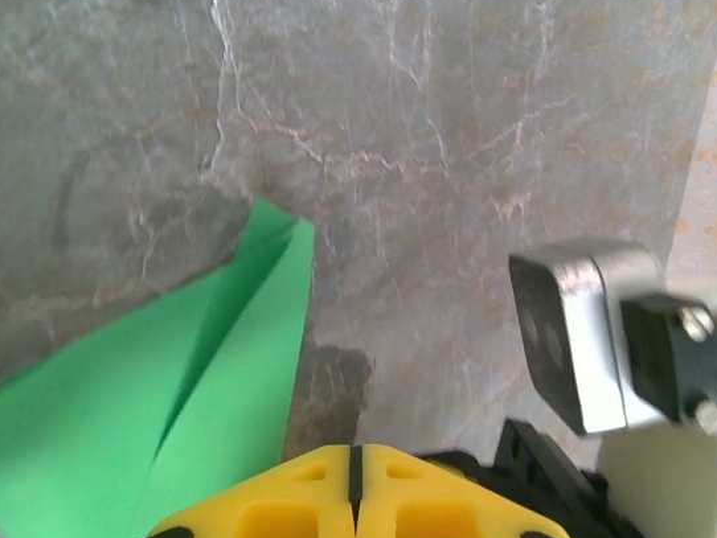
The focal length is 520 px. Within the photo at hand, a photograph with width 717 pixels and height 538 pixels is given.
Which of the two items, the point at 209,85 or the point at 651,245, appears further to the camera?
the point at 651,245

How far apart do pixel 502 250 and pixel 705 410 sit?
124 millimetres

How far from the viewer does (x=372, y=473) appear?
7.8 cm

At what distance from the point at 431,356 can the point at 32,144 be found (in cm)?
14.6

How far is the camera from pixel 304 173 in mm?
126

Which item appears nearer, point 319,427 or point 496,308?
point 319,427

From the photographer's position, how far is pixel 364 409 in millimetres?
167

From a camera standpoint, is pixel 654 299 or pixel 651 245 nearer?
pixel 654 299

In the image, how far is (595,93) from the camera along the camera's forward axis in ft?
0.850

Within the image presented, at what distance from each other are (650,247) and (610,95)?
0.648ft

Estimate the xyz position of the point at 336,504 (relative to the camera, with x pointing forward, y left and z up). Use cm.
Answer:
(6.9, 0.3, -3.1)

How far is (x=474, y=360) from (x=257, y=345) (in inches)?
4.86

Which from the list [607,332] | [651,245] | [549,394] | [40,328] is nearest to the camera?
[40,328]

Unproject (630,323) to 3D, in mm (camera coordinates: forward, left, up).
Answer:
(108, -56, -11)

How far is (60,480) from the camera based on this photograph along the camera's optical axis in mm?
94

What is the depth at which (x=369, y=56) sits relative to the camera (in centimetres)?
13.4

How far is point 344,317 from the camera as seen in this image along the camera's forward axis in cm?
14.9

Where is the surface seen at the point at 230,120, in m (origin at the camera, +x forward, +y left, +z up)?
(0.107, 0.026, 0.031)

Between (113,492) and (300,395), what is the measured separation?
5.3 cm

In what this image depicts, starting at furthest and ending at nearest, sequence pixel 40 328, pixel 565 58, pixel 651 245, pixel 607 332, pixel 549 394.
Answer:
1. pixel 651 245
2. pixel 565 58
3. pixel 549 394
4. pixel 607 332
5. pixel 40 328

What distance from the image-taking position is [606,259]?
0.112 m

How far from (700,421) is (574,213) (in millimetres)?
189

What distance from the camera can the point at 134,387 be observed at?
10.2cm
